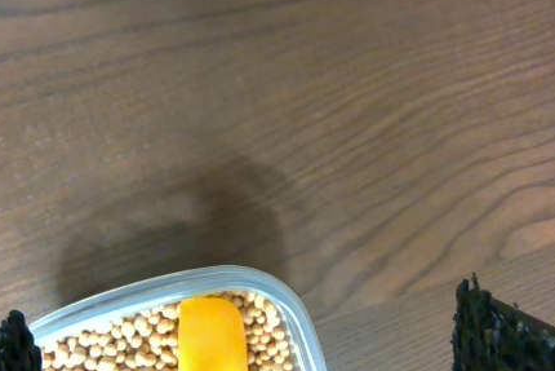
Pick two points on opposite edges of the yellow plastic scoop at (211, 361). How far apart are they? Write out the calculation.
Real size ≈ 3.1 cm
Opposite edges: (178, 361), (245, 361)
Size in pixels = 245 - 178 = 67 px
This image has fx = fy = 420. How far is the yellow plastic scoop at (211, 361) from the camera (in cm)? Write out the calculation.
Distance from the camera = focal length * real size / size in pixels = 420 * 3.1 / 67 = 19.4 cm
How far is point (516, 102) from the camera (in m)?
0.295
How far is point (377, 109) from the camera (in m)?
0.284
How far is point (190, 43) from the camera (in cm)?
27.0
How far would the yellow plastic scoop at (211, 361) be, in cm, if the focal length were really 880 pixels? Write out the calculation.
Distance from the camera = focal length * real size / size in pixels = 880 * 3.1 / 67 = 40.7 cm
